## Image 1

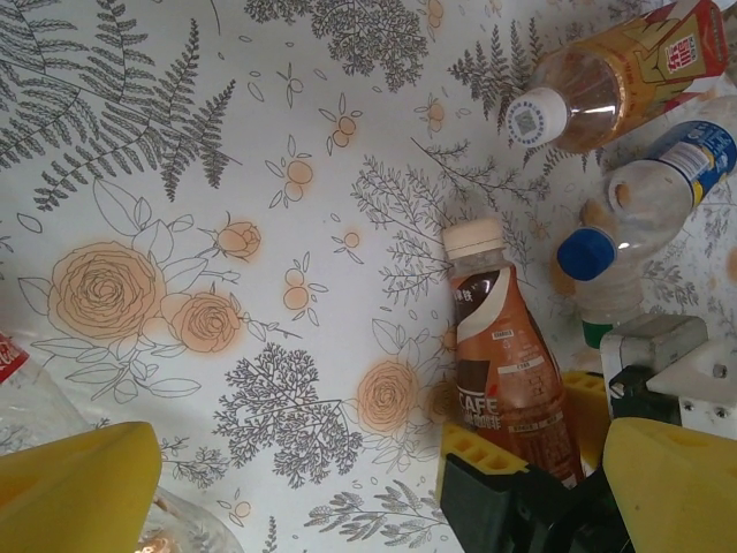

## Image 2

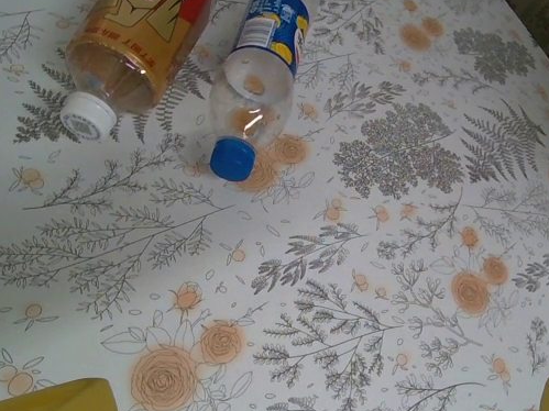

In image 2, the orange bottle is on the left.
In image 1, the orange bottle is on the right.
